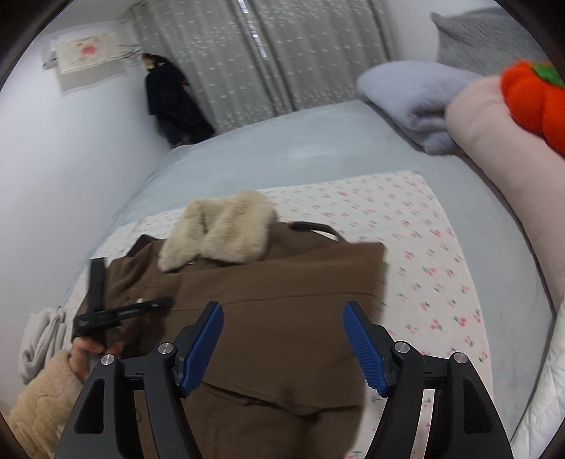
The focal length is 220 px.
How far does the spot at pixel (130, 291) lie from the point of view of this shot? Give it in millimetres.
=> 416 mm.
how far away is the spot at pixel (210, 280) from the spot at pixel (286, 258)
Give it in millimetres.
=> 135 mm.
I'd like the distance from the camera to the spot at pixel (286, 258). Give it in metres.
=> 0.320 m.
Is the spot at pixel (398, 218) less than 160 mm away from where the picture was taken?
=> No.
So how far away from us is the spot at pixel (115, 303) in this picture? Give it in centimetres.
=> 39.8 cm.
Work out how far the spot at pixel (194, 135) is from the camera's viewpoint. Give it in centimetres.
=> 203.0 cm.
